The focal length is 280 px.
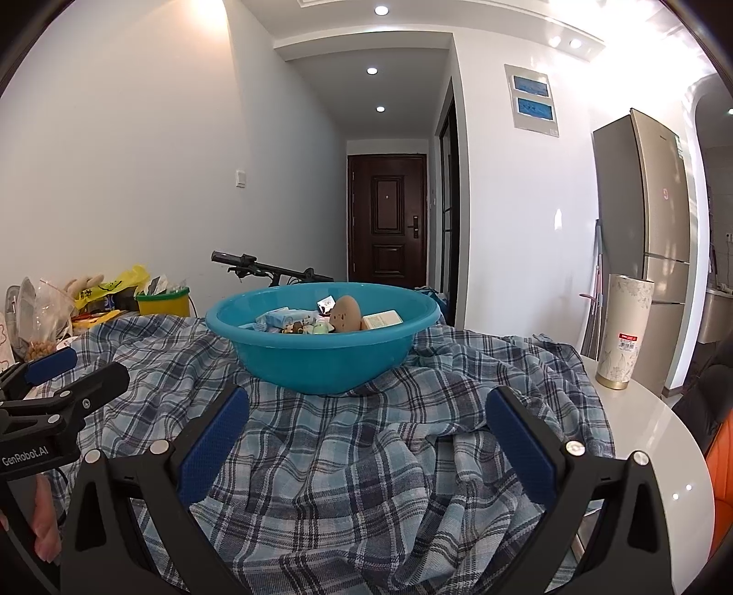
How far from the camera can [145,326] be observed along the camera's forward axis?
0.48 metres

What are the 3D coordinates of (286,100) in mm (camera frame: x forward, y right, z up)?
(1704, -613, 1603)

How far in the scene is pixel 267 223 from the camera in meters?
1.75

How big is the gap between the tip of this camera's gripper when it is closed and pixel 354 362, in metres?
0.18

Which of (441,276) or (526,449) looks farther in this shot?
(441,276)

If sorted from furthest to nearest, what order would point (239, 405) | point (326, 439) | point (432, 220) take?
point (432, 220), point (326, 439), point (239, 405)

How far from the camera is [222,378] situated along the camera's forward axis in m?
0.36

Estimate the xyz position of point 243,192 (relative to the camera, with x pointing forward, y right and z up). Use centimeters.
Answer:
(139.9, -69.3, 64.4)

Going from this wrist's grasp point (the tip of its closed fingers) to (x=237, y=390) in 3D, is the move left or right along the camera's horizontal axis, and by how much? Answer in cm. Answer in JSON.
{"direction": "left", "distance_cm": 5.0}

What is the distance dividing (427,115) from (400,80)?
0.93 m

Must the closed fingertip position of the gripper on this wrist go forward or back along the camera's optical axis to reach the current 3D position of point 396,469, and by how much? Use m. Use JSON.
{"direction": "forward", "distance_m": 0.060}

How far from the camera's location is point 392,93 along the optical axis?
7.636ft

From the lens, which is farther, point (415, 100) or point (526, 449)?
point (415, 100)

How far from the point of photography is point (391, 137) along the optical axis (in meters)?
3.80

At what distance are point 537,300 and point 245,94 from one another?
2165 millimetres

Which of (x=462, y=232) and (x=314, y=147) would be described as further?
(x=314, y=147)

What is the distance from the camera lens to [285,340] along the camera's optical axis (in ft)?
0.86

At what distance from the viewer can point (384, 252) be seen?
4.29 metres

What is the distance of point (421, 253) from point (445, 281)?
1305mm

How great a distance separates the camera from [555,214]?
1.37 meters

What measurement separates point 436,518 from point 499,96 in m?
1.96

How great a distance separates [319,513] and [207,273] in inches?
50.11

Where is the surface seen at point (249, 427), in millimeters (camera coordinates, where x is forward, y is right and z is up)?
(258, -121, -127)

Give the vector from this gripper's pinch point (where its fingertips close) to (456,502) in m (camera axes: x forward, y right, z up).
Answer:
(0.025, 0.063, -0.101)

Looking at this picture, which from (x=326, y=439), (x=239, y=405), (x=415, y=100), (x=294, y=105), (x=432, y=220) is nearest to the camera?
(x=239, y=405)

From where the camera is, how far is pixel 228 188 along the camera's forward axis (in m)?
1.26

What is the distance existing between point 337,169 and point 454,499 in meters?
3.90
